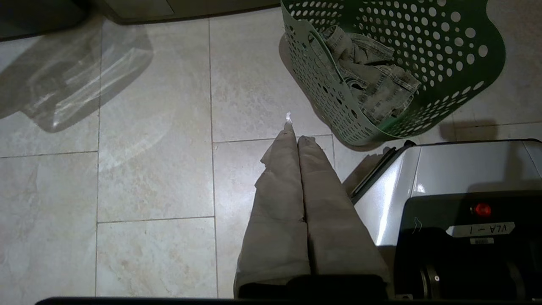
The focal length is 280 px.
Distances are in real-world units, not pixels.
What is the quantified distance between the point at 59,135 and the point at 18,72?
246 mm

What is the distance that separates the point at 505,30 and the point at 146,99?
1036 millimetres

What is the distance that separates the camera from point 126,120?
2.581 ft

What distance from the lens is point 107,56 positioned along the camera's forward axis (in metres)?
0.816

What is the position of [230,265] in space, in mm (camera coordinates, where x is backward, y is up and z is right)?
(-717, -294, -104)

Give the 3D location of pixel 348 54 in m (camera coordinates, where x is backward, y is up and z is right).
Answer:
(-0.696, 0.254, 0.202)

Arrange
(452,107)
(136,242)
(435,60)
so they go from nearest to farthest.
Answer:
(452,107) < (435,60) < (136,242)

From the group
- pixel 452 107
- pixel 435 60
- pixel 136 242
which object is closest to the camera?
pixel 452 107

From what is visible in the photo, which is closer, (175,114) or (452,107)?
(452,107)

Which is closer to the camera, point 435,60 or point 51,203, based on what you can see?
point 435,60

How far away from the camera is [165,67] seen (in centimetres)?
80.2

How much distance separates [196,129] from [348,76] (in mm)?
436

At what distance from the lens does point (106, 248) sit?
74.1cm

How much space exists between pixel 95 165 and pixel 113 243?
0.225 meters

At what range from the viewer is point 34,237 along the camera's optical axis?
75.8 cm

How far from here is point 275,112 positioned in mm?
765

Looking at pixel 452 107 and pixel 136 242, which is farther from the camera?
pixel 136 242

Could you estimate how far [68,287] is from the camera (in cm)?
73.2

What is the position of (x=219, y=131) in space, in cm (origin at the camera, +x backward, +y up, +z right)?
(-76.7, 6.3, -14.0)

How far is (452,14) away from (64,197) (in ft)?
3.378

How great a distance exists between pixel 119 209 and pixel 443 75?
87.2 centimetres

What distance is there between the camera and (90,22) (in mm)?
833

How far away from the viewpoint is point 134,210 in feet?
2.465
